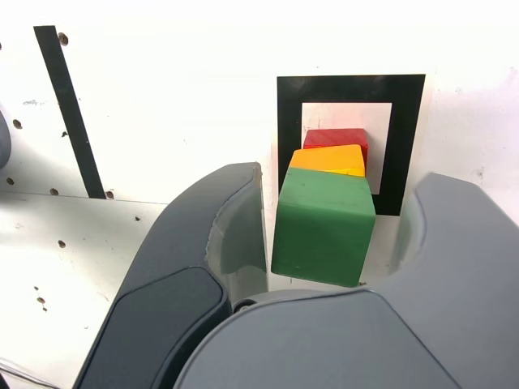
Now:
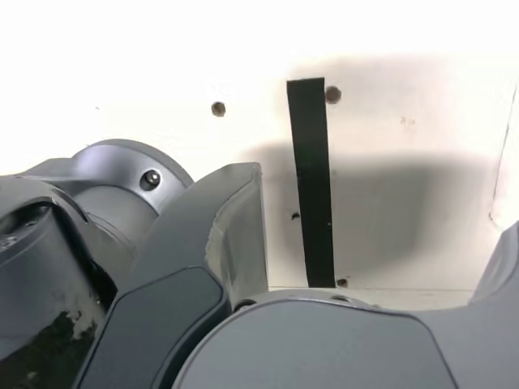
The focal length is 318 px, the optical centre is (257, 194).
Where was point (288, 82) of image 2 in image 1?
[34, 27]
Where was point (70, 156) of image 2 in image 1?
out of view
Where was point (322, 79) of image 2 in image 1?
[53, 26]
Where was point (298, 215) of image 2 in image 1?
[67, 133]
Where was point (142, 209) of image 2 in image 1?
out of view
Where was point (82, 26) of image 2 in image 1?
out of view
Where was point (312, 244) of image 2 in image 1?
[81, 159]
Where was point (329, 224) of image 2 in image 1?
[87, 142]
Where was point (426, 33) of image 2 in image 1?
out of view
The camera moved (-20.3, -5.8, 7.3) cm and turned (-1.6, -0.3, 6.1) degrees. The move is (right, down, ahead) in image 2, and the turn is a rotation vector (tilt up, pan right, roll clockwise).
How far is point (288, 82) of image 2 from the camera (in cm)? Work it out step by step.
Match in image 1: (34, 27)
Lens distortion: small
Without the rotation = (34, 27) rotated by (1.6, 0.3, -6.1) degrees = (16, 41)
Disparity in x = 16 - 288 = -272 px
Pixels from centre = 16 - 257 = -241 px
Depth = (focal length * move right - pixels from centre * move ahead) / disparity = (318 * (-20.3) - (-241) * 7.3) / (-272) = (-6455.4 - (-1759.3)) / (-272) = -4696.1 / (-272) = 17.3 cm
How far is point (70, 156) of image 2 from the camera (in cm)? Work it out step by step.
Match in image 1: out of view, so can't triangulate
Depth by eye ~ 21.8 cm
